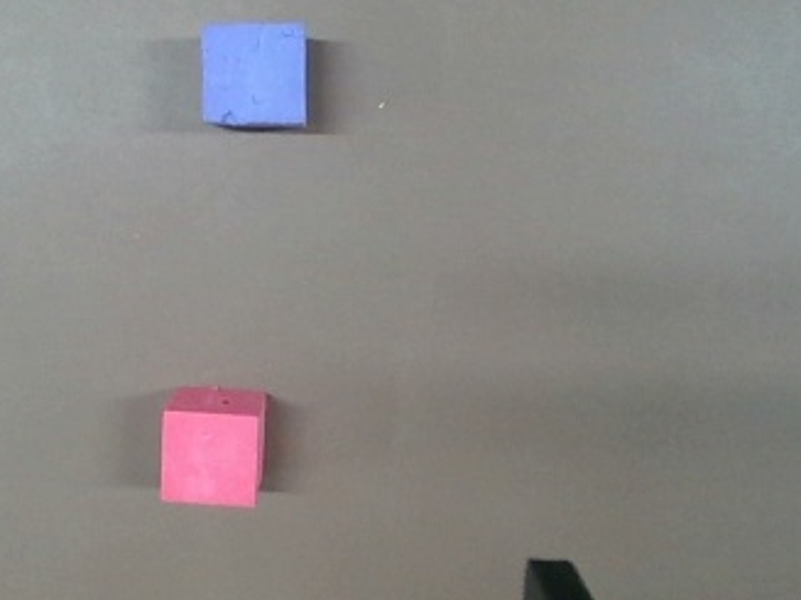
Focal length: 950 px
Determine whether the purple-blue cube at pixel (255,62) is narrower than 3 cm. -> No
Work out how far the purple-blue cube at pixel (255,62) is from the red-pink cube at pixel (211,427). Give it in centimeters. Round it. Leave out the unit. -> 22
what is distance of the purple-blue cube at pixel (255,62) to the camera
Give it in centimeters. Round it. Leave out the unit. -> 57
